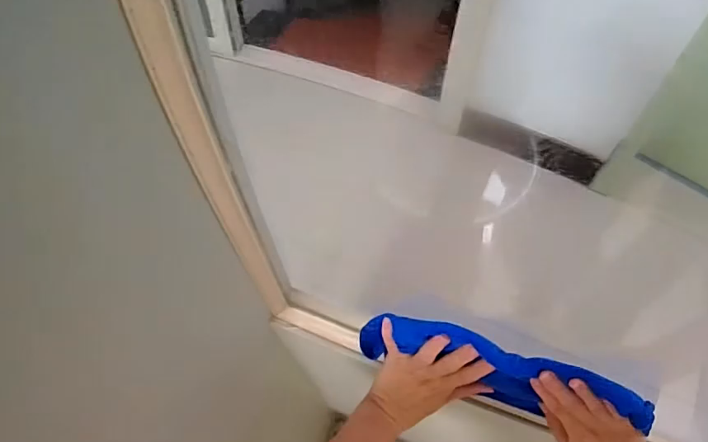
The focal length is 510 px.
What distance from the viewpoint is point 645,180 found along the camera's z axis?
4.608ft

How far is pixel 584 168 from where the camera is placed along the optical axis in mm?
1445

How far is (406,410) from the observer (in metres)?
0.472

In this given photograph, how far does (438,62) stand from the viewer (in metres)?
1.520

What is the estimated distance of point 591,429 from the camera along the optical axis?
381 millimetres
